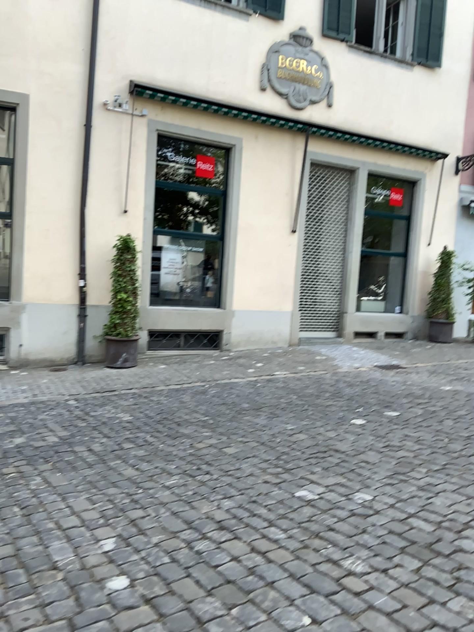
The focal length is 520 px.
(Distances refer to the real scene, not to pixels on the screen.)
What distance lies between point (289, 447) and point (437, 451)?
1.18 metres

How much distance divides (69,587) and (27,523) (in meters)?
0.80

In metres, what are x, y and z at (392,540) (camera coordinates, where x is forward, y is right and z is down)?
(2.74, 0.81, 1.19)

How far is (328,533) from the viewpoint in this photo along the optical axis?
2832 mm

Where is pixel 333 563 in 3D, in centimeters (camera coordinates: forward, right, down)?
(253, 46, 121)

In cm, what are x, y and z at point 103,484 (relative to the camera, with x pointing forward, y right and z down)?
(362, -93, 118)

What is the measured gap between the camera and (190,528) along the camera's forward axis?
115 inches

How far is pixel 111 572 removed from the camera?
2480 mm

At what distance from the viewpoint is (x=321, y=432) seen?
477 centimetres

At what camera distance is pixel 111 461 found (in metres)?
4.08

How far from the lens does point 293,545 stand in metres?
2.70

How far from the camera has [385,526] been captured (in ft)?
9.54

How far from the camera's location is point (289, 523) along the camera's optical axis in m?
2.96

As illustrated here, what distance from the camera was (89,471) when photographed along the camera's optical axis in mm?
3871
